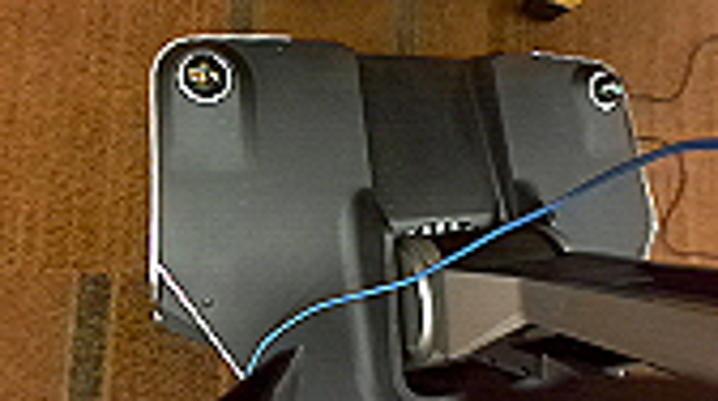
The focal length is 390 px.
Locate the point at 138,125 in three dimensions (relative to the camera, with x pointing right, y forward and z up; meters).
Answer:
(-0.357, 0.630, 0.122)

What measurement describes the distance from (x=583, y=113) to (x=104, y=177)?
724mm

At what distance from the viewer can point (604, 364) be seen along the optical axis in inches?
12.04

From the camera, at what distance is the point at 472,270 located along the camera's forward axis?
0.304m

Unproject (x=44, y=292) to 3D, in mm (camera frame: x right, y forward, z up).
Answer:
(-473, 584, -139)

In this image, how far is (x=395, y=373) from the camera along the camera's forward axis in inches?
14.60

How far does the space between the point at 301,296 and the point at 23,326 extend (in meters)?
0.488

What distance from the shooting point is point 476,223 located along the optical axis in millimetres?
493

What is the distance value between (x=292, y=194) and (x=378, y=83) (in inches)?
7.95

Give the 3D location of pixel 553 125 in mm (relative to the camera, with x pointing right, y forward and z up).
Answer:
(264, 525, 101)

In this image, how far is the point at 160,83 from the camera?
0.393m

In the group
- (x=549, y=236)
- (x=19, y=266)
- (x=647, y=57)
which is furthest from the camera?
(x=647, y=57)

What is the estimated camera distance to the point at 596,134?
0.543 metres

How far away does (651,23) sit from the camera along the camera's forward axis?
98.3 cm

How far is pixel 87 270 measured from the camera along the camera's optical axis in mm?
600

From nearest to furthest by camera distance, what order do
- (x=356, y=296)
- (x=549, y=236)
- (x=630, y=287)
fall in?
(x=630, y=287)
(x=356, y=296)
(x=549, y=236)

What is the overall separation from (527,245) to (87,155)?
643 mm

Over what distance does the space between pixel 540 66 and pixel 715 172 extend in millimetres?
846

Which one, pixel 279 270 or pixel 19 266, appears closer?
pixel 279 270

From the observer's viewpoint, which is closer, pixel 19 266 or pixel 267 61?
pixel 267 61

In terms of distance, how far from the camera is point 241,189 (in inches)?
15.62

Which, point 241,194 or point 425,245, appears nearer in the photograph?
point 425,245

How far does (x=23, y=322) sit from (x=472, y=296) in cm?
65.7
